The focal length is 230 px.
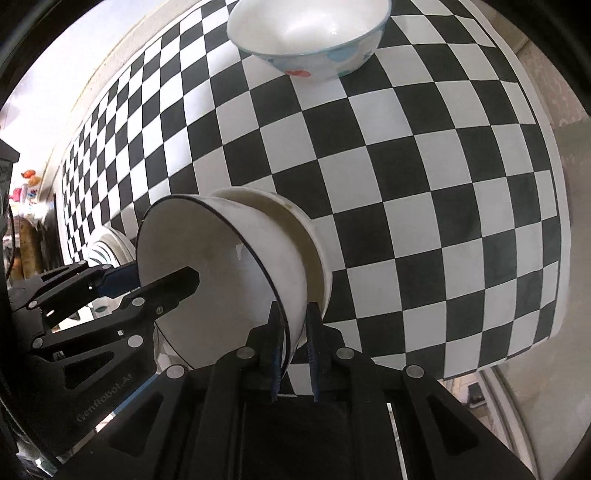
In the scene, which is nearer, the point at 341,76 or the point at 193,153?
the point at 341,76

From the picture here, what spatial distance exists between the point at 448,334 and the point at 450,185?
0.116 meters

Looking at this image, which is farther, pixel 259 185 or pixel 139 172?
pixel 139 172

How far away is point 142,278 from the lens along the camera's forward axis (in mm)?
136

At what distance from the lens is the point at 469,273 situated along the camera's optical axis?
13.0 centimetres

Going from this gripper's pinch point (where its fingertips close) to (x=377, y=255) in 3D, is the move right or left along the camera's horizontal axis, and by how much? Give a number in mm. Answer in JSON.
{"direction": "right", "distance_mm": 56}

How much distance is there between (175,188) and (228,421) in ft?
0.686

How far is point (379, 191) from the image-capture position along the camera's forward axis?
0.142 m

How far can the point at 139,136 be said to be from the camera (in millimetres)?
197

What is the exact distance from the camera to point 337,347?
8.1 cm

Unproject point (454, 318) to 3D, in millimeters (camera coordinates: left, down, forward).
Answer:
(-124, 54, 140)

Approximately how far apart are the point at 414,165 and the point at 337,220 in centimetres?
6.7

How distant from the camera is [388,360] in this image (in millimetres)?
166

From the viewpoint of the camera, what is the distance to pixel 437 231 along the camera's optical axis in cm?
13.3

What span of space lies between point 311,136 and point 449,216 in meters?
0.111

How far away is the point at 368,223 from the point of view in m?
0.149

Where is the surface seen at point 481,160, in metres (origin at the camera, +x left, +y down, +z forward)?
(-0.132, -0.063, 0.111)

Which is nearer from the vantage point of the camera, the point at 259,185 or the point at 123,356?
the point at 123,356

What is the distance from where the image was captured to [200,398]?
0.198ft

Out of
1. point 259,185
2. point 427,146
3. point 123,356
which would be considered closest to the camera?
point 123,356

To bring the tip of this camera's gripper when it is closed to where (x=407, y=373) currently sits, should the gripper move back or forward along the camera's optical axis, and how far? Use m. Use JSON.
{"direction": "back", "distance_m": 0.068}

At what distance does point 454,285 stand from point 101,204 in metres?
0.441

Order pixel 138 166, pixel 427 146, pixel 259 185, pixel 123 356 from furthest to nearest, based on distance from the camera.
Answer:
1. pixel 138 166
2. pixel 259 185
3. pixel 427 146
4. pixel 123 356

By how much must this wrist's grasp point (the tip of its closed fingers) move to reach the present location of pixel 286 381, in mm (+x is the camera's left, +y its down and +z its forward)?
(10, 100, 77)

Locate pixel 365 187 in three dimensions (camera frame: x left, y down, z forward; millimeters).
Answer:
(-47, -41, 144)

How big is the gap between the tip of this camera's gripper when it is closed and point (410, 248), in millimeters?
87

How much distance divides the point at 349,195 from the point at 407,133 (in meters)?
0.062
